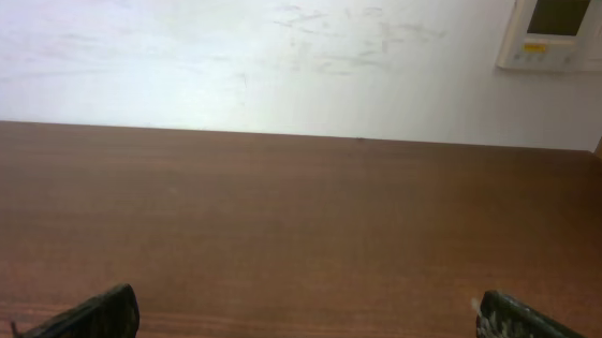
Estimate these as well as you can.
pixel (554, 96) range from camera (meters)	0.59
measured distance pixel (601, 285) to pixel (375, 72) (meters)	0.41
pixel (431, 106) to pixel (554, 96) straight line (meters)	0.21
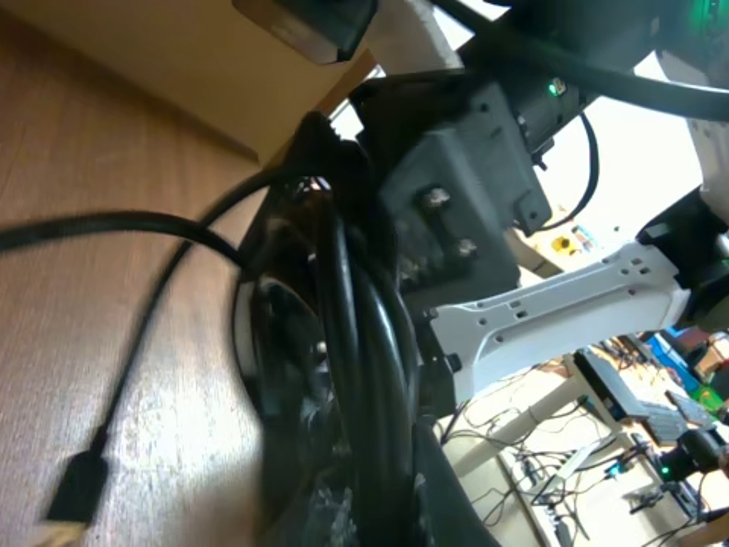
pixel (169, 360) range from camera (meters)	0.42
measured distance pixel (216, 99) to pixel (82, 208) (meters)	0.36
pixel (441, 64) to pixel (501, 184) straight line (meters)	0.06
